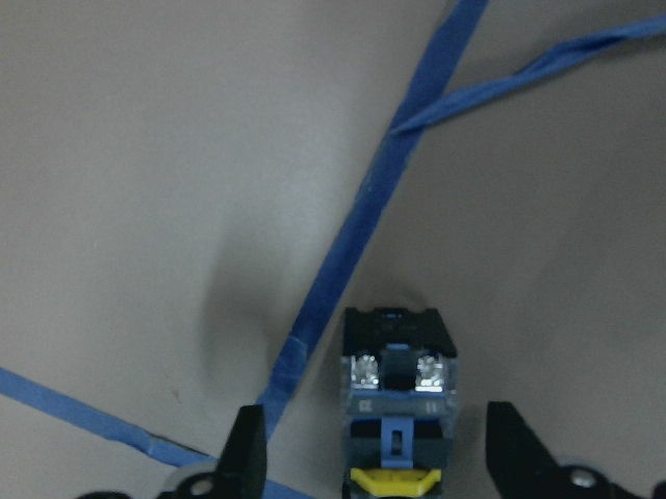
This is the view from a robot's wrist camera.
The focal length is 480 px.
Q1. how far is the surface at <168, 47> from the surface at <292, 218> in real life
A1. About 6.1 centimetres

Q2. How far into the scene is the surface at <292, 218>, counting from the camera?
A2. About 14.9 centimetres

Q3. Is the gap between the camera and the surface at <399, 167> smaller than 30 centimetres? (yes/no)
A3. Yes

